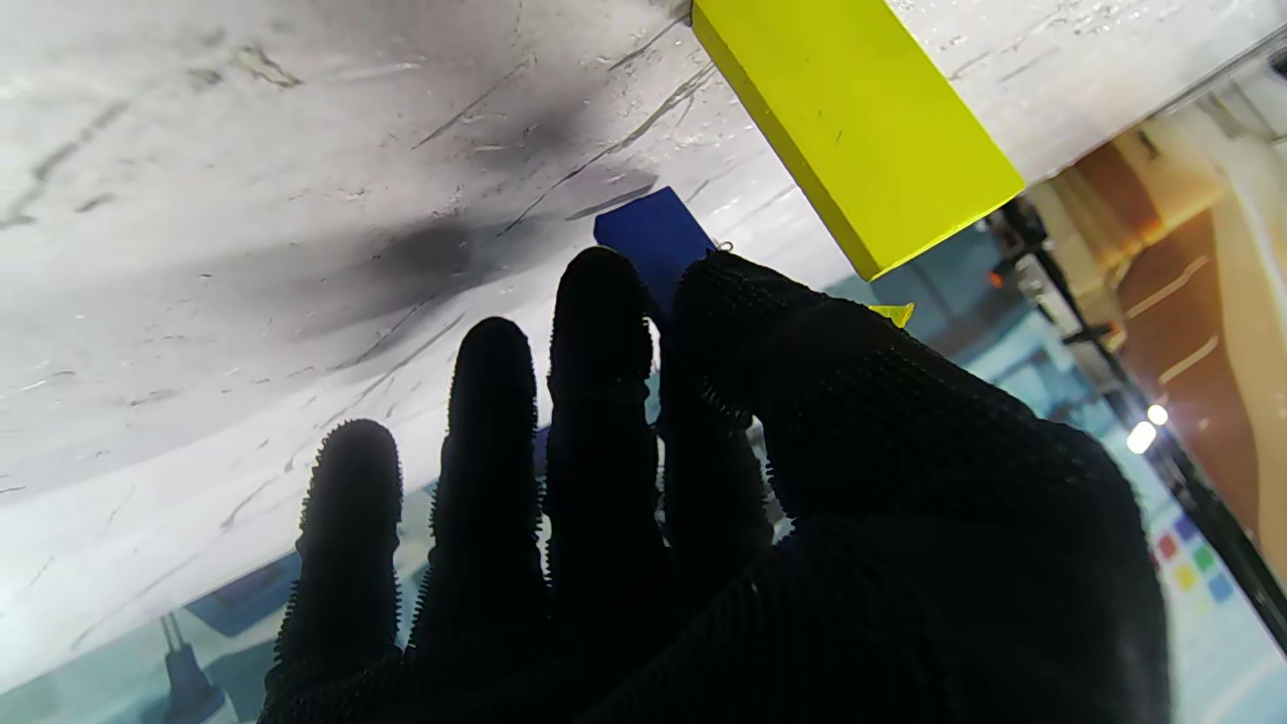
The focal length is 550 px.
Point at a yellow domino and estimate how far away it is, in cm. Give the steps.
Pixel: (896, 162)
Endpoints: (776, 151), (922, 52)
Span in the image = √((922 - 776)² + (151 - 52)²) = 176 px
Physical span ≈ 2.1 cm
Distance from the camera = focal length × physical span / span in the image = 550 × 2.1 / 176 = 6.6 cm
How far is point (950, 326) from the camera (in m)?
0.806
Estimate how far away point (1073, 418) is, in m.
0.828
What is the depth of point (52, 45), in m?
0.040
